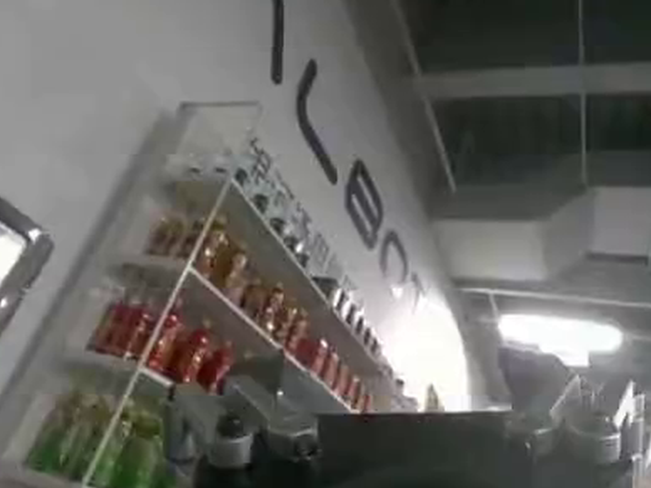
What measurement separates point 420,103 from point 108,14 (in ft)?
10.860

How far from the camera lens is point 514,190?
16.784 feet

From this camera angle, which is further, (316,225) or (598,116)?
(598,116)

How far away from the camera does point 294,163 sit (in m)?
3.028

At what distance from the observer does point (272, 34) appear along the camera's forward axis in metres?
2.732

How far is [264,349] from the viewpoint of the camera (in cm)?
228.5

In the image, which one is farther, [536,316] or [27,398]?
[536,316]

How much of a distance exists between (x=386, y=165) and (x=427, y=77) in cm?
71.2

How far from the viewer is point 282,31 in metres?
2.815

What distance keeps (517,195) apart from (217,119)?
3600mm

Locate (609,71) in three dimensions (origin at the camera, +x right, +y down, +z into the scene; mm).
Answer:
(1856, -1126, 3450)

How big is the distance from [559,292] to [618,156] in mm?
1765

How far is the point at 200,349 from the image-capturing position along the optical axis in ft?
6.635

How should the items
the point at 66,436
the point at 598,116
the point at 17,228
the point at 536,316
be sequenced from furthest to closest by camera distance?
1. the point at 536,316
2. the point at 598,116
3. the point at 66,436
4. the point at 17,228

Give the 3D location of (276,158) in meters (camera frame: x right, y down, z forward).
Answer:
(-0.246, -0.435, 2.854)

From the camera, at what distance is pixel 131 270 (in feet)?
6.225

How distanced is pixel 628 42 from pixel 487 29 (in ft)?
3.318

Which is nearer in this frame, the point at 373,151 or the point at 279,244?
the point at 279,244

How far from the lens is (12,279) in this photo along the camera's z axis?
0.685m

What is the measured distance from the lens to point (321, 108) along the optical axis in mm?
3226

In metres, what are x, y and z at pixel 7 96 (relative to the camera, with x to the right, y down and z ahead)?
(-0.891, -0.415, 1.620)

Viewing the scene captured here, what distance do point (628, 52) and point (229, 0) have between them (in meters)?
2.530

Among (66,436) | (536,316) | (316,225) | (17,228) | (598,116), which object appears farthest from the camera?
(536,316)
